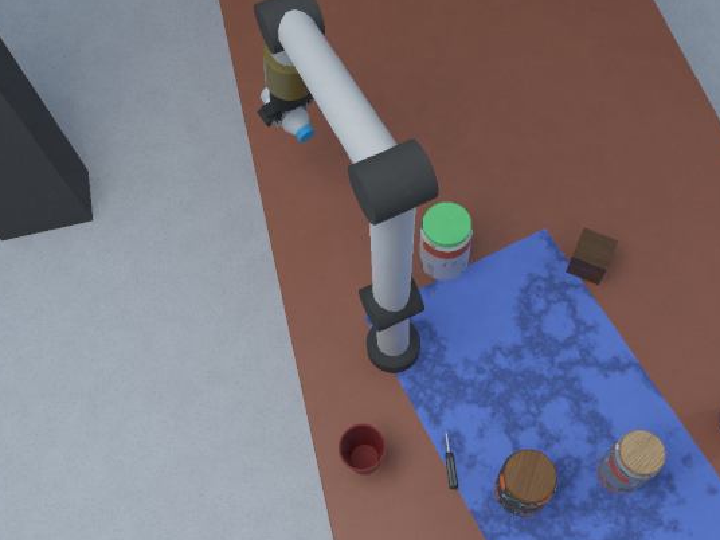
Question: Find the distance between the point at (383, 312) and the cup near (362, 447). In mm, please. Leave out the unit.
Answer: 266

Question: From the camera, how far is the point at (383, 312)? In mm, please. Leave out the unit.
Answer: 1108

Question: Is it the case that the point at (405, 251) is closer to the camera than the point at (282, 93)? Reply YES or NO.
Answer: YES

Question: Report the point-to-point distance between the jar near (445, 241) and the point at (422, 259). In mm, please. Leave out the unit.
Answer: 105

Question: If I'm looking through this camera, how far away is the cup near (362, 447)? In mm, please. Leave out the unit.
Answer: 1248

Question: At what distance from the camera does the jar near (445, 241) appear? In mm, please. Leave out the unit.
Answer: 1256

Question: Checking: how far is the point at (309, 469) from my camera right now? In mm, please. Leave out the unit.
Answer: 1851

